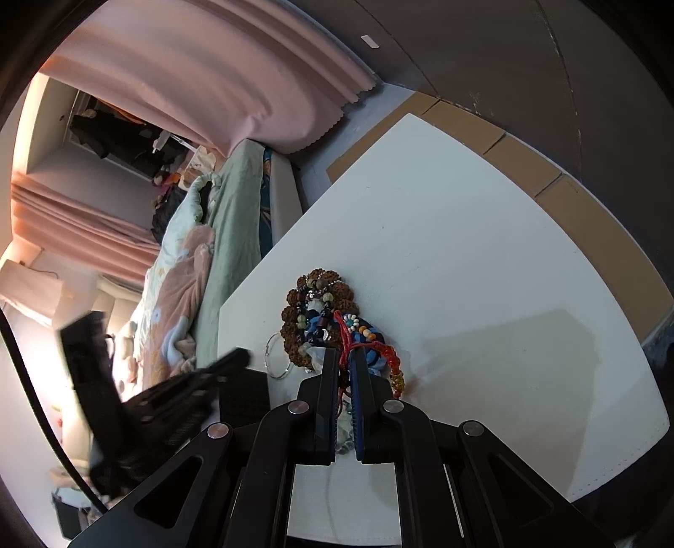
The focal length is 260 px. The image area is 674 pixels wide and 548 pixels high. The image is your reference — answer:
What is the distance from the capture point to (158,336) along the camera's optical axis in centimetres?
52.5

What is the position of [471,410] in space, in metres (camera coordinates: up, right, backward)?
(-0.065, 0.070, -0.117)

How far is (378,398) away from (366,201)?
0.201m

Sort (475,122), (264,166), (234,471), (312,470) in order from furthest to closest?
(264,166)
(475,122)
(312,470)
(234,471)

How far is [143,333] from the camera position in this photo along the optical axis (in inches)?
41.90

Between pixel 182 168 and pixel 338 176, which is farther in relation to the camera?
pixel 182 168

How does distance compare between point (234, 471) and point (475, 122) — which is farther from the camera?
point (475, 122)

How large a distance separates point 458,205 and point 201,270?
0.618 metres

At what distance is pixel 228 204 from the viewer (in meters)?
0.741

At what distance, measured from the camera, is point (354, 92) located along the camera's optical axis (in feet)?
4.061

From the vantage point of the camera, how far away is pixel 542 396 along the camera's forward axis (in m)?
0.091

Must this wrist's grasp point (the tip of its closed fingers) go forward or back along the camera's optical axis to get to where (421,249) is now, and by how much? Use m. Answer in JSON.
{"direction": "forward", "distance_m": 0.050}

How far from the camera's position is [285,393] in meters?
0.234

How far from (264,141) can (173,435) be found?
1.517 metres

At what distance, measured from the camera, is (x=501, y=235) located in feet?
0.444

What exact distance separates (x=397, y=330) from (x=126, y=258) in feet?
7.941

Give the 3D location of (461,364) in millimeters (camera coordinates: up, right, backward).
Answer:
(-42, 68, -132)

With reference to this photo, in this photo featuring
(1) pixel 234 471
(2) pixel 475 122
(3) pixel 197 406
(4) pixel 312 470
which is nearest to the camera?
(1) pixel 234 471

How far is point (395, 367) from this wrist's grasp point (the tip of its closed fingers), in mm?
37

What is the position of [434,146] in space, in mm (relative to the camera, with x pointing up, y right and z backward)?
(129, 84, -199)

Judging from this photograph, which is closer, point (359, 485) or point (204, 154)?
point (359, 485)

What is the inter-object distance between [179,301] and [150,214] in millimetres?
1908

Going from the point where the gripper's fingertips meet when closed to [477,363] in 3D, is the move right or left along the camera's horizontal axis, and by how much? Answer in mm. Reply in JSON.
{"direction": "right", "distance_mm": 74}

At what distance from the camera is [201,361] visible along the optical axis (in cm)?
43.7

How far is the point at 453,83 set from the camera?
2.035ft

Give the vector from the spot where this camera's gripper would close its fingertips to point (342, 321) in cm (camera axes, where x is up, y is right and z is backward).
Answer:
(1.4, 0.0, -5.4)

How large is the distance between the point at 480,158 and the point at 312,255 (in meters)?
0.193
